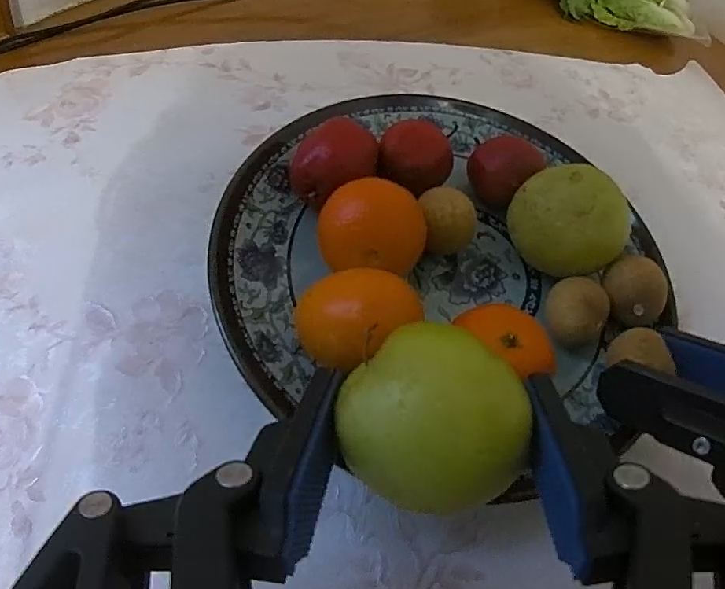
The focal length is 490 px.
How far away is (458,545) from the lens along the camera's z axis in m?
0.13

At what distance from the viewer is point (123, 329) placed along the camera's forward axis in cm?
15.3

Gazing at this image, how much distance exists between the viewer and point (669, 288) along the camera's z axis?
0.544ft

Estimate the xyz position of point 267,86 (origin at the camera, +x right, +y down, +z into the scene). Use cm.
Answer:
(-5.4, -11.1, 24.1)

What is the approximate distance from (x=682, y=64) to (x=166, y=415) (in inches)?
20.24

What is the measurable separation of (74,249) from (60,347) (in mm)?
43

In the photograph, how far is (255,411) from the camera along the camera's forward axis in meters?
0.14

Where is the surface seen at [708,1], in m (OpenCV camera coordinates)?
(0.466, -0.404, 0.443)

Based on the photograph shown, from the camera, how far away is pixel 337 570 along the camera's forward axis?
0.12m

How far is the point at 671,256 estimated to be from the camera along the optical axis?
20.2 cm

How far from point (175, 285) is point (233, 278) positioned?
0.096 ft

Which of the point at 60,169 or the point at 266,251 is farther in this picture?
the point at 60,169

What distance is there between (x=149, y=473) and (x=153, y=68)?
8.80 inches

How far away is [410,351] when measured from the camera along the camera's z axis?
0.335ft

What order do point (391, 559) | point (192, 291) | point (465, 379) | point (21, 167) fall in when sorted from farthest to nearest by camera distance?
point (21, 167)
point (192, 291)
point (391, 559)
point (465, 379)

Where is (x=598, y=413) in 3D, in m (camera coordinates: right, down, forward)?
(0.078, 0.042, 0.146)

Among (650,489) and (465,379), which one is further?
(465,379)

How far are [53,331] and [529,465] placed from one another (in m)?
0.16

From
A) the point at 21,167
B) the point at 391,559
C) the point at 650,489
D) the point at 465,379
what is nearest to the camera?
the point at 650,489

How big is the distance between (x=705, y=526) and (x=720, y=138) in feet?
1.10

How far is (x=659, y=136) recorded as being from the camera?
0.26 metres

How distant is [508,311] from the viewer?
137 mm

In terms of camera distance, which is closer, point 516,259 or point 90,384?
point 90,384
